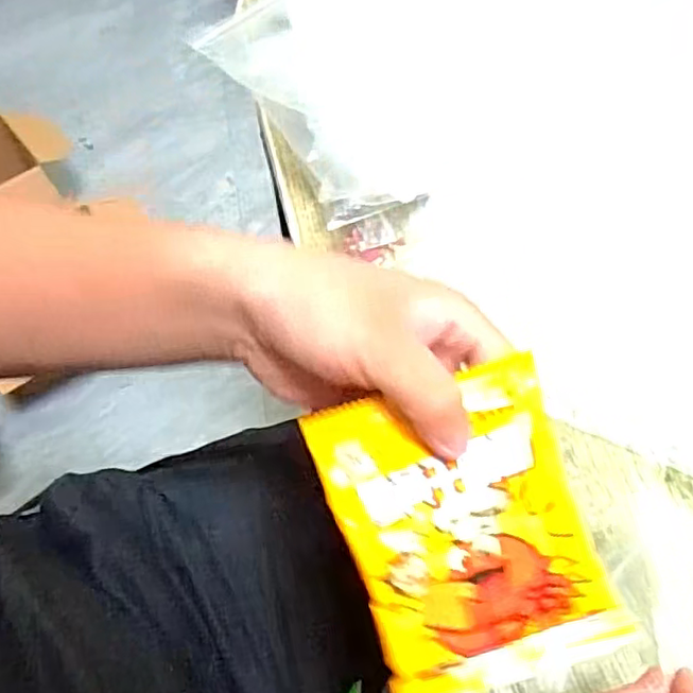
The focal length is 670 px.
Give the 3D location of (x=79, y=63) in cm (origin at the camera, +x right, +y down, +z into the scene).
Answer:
(-64.1, -67.8, 164.8)

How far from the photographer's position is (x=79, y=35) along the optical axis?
1675mm

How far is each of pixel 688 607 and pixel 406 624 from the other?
0.145m

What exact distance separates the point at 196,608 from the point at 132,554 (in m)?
0.053

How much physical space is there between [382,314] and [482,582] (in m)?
0.110

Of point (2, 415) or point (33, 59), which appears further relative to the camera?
point (33, 59)

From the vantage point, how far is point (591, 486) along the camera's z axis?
1.131ft

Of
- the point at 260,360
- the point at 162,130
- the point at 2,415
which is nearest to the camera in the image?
the point at 260,360

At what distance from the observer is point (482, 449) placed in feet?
0.856

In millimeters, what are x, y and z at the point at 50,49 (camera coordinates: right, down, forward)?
(-722, -724, 1679)

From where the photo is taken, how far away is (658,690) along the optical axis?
230 millimetres

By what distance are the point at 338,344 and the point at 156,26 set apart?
1.616 m

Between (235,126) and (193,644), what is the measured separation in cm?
125.2

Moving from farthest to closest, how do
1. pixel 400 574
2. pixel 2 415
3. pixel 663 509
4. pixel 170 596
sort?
pixel 2 415
pixel 170 596
pixel 663 509
pixel 400 574

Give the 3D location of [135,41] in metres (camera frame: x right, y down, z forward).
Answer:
(-0.501, -0.722, 1.631)

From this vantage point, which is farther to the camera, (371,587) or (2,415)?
(2,415)

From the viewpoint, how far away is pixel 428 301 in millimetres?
265

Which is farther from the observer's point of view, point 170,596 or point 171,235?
point 170,596

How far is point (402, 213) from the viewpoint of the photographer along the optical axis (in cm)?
42.3

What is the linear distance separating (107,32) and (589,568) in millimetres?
1766

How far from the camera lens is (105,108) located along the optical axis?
5.060 feet

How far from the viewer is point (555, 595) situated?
10.04 inches

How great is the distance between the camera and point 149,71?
156.3 cm
